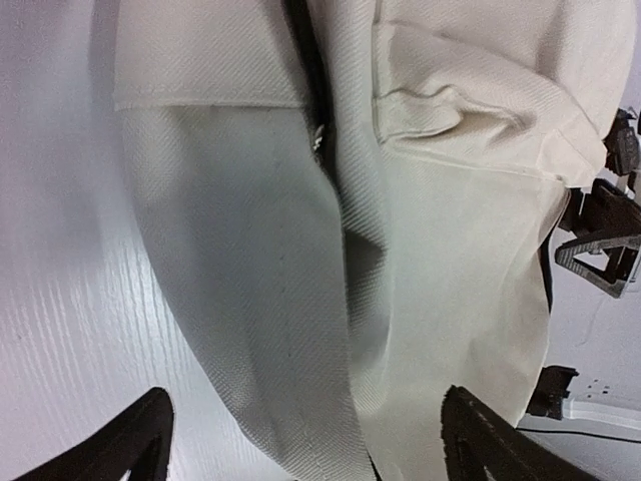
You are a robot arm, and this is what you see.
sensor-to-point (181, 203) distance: 0.11 meters
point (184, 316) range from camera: 0.11 meters
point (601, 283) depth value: 0.21 meters
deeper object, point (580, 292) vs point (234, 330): point (580, 292)
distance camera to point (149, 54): 0.10 meters
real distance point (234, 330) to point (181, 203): 0.05 meters
